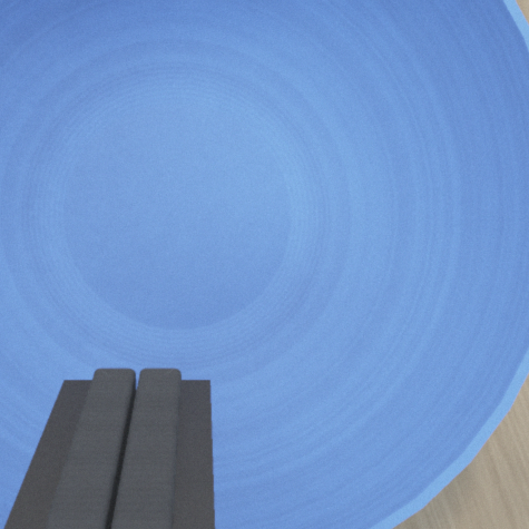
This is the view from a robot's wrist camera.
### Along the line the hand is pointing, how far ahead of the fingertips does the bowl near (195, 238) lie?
approx. 107 mm

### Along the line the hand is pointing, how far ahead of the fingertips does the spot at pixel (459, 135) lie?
approx. 94 mm

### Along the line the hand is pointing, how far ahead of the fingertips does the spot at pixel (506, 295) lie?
approx. 62 mm

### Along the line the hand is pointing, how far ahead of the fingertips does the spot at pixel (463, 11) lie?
approx. 93 mm

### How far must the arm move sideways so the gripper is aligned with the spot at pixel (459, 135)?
89 mm to the right

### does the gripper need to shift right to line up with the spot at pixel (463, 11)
yes

